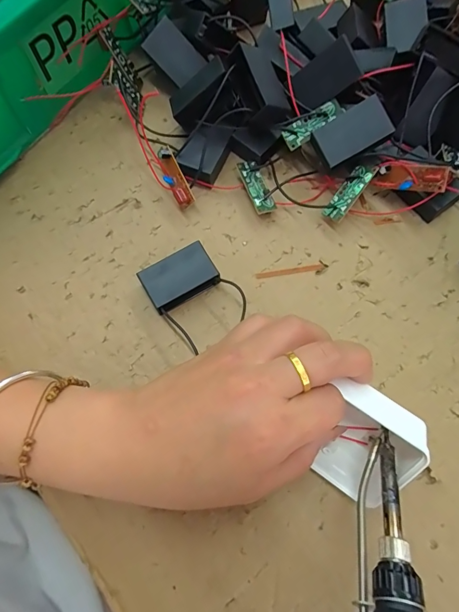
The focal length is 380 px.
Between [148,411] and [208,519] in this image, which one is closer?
[148,411]

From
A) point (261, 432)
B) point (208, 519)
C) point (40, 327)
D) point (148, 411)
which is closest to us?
point (261, 432)

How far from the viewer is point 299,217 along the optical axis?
0.910 feet

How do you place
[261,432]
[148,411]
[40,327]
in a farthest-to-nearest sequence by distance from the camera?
[40,327] → [148,411] → [261,432]

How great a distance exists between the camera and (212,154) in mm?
273

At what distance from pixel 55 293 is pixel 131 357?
0.234ft

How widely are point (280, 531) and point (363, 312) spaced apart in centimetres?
14.4

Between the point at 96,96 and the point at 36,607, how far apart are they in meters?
0.361

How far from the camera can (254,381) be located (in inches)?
6.47

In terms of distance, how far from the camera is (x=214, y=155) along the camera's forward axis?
0.897ft

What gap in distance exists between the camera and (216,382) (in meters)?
0.172

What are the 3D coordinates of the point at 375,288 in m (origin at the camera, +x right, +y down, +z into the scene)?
(0.100, -0.012, 0.259)

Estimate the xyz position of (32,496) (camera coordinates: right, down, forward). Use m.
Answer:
(-0.147, 0.143, 0.282)

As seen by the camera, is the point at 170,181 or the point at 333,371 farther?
the point at 170,181

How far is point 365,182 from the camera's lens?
0.260 m

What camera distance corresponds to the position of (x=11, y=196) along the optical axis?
28.4 cm

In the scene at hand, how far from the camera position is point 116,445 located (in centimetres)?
17.5

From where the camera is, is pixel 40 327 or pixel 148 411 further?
pixel 40 327

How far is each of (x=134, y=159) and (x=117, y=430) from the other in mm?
211

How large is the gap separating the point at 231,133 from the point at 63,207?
0.136 m

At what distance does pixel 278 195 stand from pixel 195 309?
10.3cm

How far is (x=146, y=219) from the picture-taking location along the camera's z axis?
278 mm

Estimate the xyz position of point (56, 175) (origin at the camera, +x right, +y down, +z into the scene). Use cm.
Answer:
(-13.4, -10.1, 29.2)
